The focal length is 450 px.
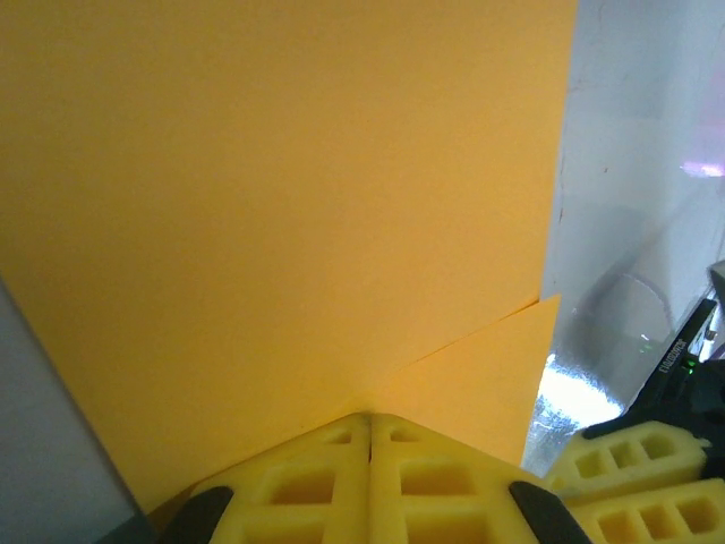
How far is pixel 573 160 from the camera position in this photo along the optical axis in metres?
0.12

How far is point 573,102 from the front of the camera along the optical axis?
11.4 centimetres

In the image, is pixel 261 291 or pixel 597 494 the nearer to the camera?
pixel 261 291

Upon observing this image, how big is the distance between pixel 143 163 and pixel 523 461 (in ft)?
0.59

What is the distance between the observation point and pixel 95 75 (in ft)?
0.14

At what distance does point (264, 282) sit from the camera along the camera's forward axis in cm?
6.5

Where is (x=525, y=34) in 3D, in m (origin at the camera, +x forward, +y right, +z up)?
(0.090, 0.033, 0.048)

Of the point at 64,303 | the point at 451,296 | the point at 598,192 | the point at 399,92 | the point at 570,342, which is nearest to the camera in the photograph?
the point at 64,303

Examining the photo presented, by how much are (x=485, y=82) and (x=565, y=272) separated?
8.2 cm

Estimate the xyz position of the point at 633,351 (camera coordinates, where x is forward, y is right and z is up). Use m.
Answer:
(0.261, 0.160, -0.048)

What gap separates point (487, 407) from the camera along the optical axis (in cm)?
13.4

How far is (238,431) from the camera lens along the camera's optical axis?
70 mm

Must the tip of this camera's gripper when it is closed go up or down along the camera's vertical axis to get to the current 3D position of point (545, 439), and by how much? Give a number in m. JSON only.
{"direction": "down", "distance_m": 0.038}

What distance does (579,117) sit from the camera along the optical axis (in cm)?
11.8

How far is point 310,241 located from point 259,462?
0.04 m

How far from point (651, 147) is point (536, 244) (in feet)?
0.28

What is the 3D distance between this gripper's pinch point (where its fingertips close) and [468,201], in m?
0.05

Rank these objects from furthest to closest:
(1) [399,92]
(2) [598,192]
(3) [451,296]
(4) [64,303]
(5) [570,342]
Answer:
(5) [570,342] → (2) [598,192] → (3) [451,296] → (1) [399,92] → (4) [64,303]

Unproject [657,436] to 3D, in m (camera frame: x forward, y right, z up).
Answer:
(0.160, 0.107, -0.060)

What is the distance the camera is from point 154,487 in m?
0.06

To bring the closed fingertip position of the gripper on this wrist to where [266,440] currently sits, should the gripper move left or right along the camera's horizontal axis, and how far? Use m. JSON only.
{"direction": "left", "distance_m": 0.018}

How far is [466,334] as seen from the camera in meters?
0.11

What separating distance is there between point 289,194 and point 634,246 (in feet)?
0.59

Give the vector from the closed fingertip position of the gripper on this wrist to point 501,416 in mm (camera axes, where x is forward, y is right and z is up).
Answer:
(51, 43, -12)

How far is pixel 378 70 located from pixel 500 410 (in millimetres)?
114

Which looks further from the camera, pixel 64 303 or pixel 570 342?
pixel 570 342
